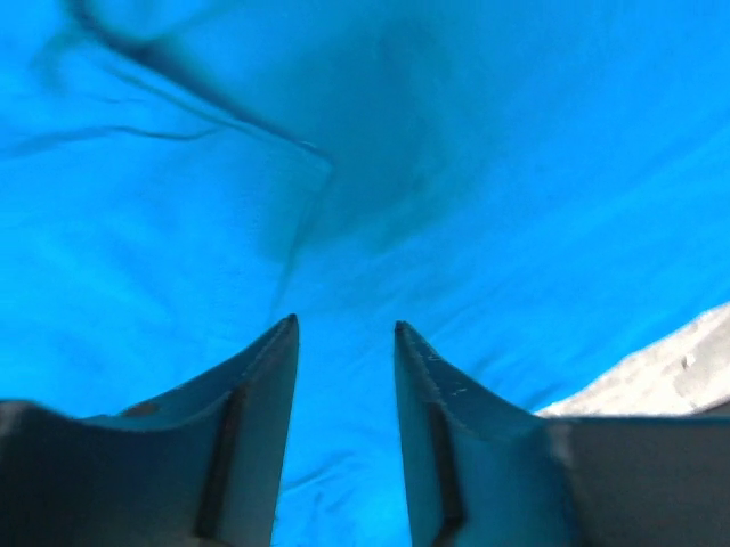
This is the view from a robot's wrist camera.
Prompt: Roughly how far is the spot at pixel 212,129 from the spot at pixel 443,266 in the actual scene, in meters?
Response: 0.102

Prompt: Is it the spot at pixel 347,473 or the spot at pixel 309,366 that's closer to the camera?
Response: spot at pixel 309,366

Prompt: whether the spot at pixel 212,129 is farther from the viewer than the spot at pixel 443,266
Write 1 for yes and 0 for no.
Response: 0

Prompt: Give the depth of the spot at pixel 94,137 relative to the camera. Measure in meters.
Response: 0.126

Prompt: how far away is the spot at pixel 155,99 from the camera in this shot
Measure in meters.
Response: 0.125

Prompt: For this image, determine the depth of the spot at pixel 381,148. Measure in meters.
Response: 0.149

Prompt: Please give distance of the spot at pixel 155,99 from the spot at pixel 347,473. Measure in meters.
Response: 0.219

